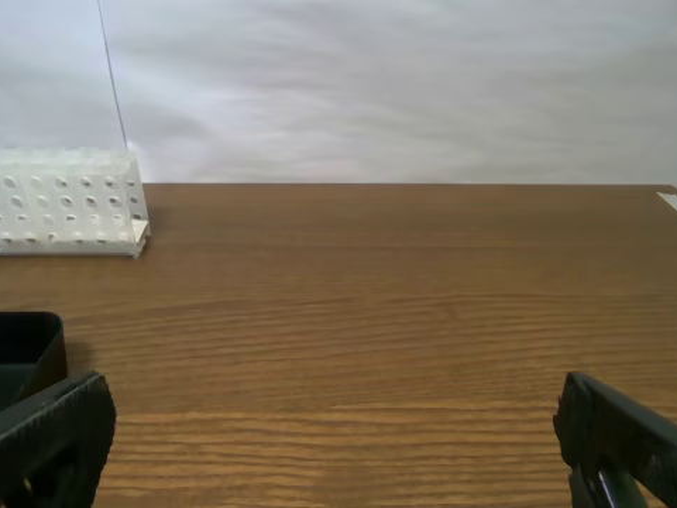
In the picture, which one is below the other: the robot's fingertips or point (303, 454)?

point (303, 454)

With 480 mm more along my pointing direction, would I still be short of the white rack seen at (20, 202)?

nope

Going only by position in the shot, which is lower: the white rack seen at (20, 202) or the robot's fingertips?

the robot's fingertips

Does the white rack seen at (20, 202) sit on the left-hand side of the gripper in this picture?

yep

